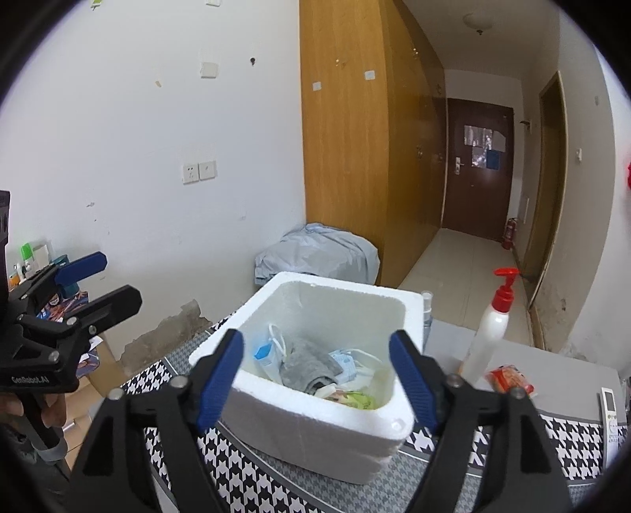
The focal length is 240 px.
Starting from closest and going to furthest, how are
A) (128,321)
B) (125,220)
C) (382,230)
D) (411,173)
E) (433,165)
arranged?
(125,220) → (128,321) → (382,230) → (411,173) → (433,165)

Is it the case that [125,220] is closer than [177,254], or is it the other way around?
[125,220]

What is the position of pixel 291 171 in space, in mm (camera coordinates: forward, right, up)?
(1438, -156, 610)

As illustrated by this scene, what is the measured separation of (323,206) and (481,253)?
2.238 meters

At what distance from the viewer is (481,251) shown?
256.8 cm

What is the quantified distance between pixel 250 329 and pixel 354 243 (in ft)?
3.961

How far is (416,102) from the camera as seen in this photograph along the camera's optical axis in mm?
1404

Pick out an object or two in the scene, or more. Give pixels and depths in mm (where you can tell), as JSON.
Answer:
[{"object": "houndstooth tablecloth", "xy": [252, 478]}, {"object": "white foam box", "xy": [316, 426], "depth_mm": 134}, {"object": "red snack packet", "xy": [511, 379]}, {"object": "green packet", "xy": [359, 401], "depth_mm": 244}, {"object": "grey cloth", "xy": [312, 365], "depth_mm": 263}, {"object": "wooden wardrobe", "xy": [355, 138], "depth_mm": 1226}]

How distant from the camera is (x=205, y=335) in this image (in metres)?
0.427

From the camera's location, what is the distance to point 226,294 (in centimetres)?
128.5

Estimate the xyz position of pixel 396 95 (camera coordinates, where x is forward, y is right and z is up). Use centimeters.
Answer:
(108.8, 47.1, 101.1)

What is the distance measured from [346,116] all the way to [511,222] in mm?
2886

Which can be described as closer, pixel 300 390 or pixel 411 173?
pixel 300 390

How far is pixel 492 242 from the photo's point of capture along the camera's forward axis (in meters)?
2.850

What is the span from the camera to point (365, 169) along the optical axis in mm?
1275

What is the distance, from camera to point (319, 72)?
114.0cm

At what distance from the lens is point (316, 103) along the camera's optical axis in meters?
1.253

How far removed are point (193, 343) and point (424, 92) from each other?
2.352 m
